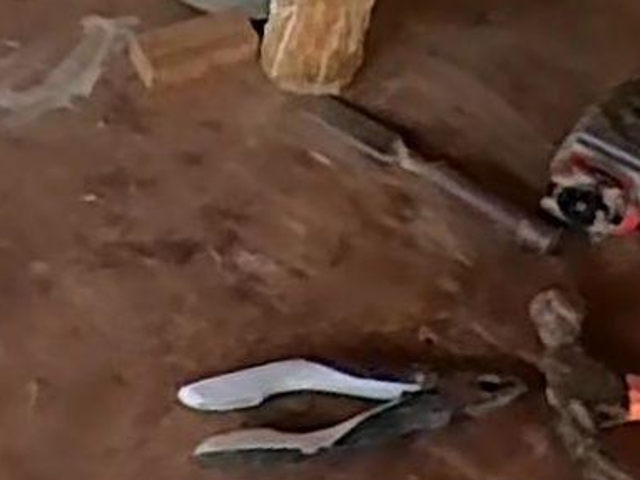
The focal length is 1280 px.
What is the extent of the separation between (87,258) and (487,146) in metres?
0.28

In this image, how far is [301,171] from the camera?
819mm

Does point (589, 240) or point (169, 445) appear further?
point (589, 240)

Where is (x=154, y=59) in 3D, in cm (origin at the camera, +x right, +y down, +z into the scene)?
(-10.9, -11.9, 84.9)

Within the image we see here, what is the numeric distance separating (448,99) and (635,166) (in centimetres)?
14.7

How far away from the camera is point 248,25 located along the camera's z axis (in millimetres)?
868

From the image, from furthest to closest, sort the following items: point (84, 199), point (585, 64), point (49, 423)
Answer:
point (585, 64) → point (84, 199) → point (49, 423)

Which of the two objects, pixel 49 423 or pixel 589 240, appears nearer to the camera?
pixel 49 423

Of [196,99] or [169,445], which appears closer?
[169,445]

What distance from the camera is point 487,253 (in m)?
0.81

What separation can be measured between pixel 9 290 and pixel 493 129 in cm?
34.6

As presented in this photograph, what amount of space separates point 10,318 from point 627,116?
403 mm

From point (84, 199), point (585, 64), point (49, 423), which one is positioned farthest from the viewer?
point (585, 64)

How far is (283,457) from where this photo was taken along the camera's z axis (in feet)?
2.25

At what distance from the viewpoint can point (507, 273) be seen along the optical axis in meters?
0.80

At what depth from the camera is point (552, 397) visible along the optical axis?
734 millimetres

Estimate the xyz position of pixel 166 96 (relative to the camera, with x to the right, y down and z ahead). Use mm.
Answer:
(-100, -93, 835)

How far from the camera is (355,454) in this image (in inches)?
27.56

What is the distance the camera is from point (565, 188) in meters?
0.79

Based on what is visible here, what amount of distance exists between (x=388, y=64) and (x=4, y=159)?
0.27 metres

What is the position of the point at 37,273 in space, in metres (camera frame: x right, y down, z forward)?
(-0.167, 0.019, 0.749)

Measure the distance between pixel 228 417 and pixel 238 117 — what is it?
21.9 centimetres

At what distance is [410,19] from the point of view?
925mm
